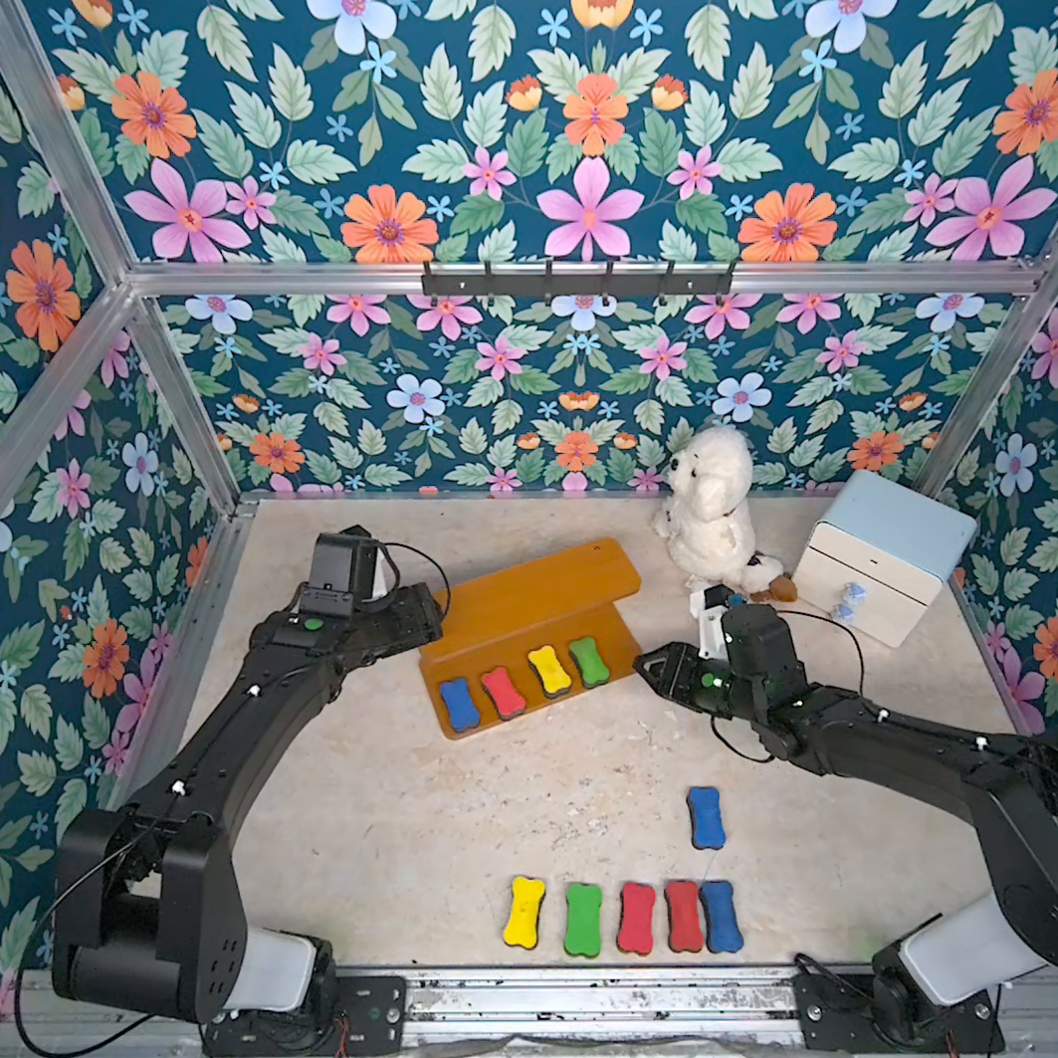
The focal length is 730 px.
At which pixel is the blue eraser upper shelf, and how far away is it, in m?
(724, 932), 0.788 m
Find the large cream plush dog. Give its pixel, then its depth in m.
(708, 515), 0.990 m
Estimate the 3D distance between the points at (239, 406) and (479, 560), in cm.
44.4
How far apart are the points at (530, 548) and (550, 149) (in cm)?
55.1
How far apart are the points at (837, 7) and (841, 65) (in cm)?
5.5
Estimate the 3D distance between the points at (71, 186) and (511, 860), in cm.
93.6
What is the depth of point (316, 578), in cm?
67.2
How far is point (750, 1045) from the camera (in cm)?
73.5
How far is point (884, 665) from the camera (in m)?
1.03
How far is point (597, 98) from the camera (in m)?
0.80
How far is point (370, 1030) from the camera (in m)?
0.74
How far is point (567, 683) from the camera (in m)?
0.97
